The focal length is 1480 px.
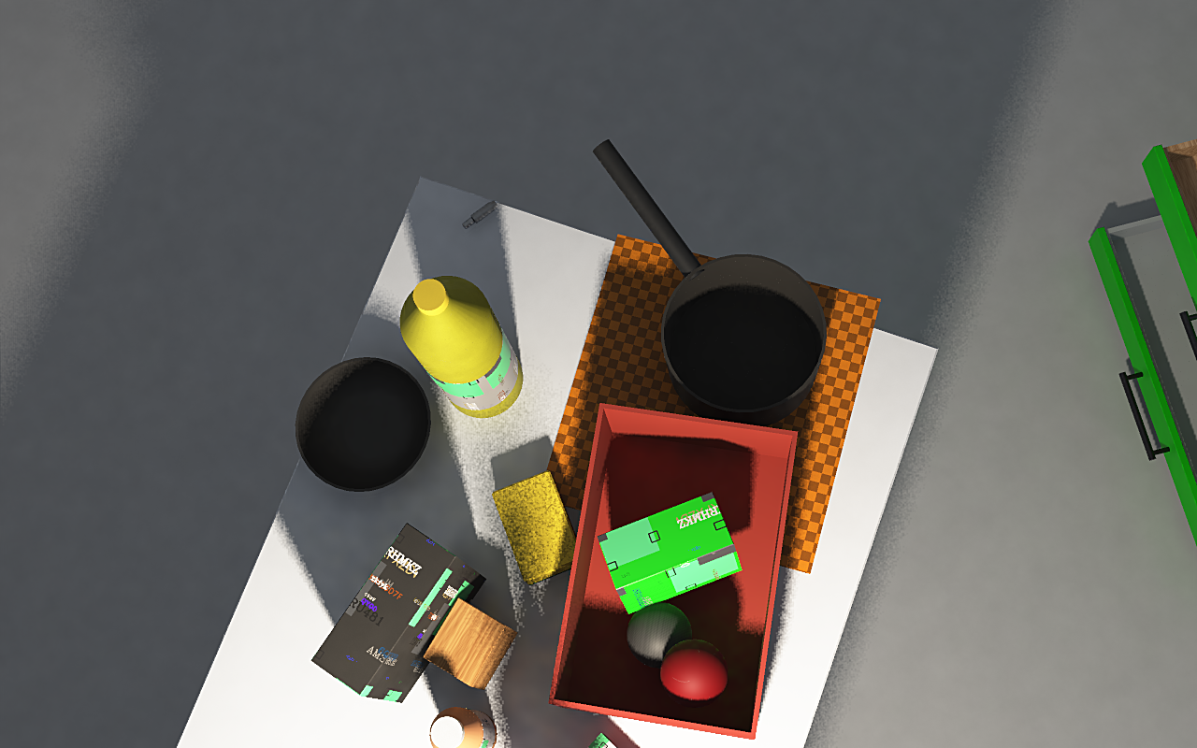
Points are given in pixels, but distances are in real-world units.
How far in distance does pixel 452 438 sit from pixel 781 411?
36.1cm

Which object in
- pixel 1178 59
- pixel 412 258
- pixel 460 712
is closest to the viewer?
pixel 460 712

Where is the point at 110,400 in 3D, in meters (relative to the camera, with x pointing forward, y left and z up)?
(2.579, 0.848, -0.046)

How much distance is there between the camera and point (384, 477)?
160.1cm

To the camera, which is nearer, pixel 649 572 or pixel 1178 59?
pixel 649 572

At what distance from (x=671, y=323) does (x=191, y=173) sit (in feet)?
4.551

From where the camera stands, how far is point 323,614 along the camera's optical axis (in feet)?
5.207

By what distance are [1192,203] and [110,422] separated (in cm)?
178.6

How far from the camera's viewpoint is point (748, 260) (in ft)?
5.105

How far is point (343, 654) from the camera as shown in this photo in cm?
138.8

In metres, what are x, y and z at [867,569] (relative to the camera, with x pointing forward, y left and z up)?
(2.399, -0.435, -0.317)

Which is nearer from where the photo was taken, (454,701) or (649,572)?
(649,572)

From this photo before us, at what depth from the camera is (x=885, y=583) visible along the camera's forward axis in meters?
2.391

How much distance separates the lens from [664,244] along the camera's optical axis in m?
1.555

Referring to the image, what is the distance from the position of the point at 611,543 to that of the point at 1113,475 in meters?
1.240

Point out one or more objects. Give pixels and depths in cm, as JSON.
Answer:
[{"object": "bottle", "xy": [463, 729], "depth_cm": 140.2}, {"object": "bowl", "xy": [363, 424], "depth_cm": 163.2}]

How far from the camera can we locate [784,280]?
1575 mm

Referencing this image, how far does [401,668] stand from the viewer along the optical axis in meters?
1.463
